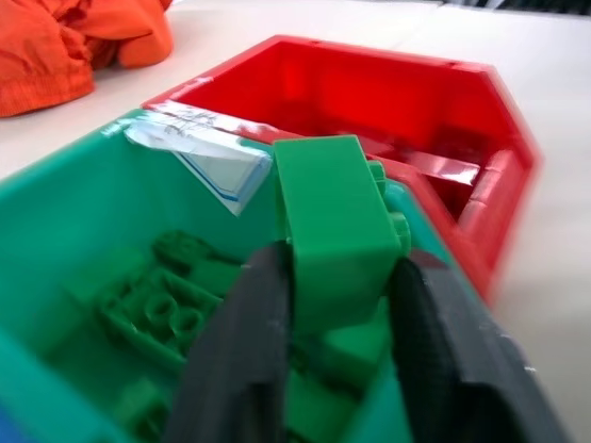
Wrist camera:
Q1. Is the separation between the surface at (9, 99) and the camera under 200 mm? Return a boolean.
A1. false

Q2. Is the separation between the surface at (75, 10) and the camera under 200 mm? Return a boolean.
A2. false

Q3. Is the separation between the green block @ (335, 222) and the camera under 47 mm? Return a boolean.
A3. false

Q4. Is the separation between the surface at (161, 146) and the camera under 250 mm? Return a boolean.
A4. true

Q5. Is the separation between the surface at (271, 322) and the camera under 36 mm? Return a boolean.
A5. false

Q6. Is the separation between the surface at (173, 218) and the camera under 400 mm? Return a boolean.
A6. true

